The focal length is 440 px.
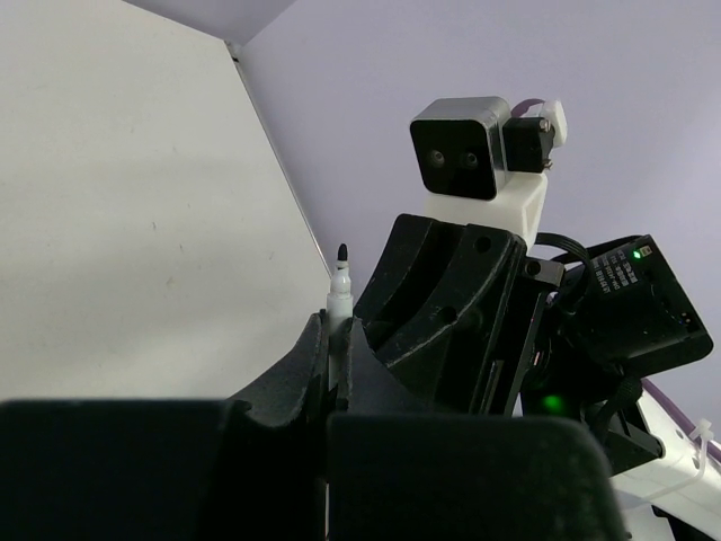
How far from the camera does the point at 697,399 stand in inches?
23.34

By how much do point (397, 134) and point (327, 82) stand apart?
0.496 ft

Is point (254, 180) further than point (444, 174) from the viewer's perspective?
Yes

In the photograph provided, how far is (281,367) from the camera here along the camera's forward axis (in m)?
0.10

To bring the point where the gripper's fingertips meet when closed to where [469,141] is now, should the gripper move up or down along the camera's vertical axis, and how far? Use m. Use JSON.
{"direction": "up", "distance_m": 0.076}

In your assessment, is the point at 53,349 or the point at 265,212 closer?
the point at 53,349

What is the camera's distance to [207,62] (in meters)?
0.66

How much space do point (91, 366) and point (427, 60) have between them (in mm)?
595

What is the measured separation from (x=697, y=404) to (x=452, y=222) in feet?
1.96

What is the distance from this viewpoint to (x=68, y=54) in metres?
0.45

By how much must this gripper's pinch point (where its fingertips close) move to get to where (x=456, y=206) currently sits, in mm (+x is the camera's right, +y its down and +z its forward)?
(54, -51, 68)

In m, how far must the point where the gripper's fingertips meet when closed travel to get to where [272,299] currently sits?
0.45

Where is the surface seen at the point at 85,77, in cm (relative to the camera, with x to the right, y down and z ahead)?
(-28.8, -20.6, 45.9)

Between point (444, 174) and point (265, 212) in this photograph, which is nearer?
point (444, 174)

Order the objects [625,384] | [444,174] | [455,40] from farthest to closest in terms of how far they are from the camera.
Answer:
[455,40] > [625,384] > [444,174]

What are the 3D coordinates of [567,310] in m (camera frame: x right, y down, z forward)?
(0.110, 0.020, 0.232)

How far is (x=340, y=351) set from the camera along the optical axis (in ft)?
0.36

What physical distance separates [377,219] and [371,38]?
28.3 cm

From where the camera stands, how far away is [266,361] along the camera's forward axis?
536 mm

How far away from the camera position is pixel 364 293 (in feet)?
0.62

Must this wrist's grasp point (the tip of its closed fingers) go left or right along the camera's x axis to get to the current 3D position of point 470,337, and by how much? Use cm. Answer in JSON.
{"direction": "right", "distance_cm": 5.1}

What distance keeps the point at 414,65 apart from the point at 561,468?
2.374ft

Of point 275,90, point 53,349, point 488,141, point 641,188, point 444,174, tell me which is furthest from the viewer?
point 275,90

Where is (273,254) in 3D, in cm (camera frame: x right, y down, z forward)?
(-12.1, -2.7, 62.4)

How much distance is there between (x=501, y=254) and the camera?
17.0cm

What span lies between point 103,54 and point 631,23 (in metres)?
0.64

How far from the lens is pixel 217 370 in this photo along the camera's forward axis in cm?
46.8
